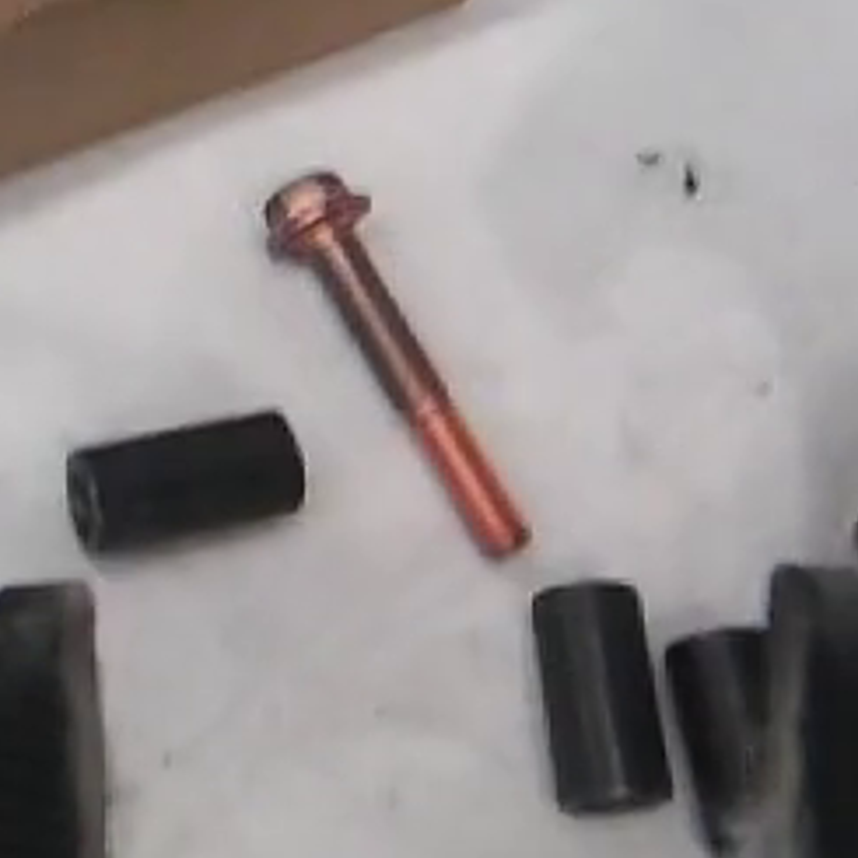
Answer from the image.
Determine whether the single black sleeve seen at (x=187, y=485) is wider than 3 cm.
No.

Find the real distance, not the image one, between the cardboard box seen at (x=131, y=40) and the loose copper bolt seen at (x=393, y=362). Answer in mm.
68 mm.

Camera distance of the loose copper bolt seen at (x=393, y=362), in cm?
28.5 cm.

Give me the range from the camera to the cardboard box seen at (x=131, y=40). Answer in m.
0.267 m.

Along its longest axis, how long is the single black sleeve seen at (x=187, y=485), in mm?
36 mm.

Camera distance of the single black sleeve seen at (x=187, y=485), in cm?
25.6 cm.

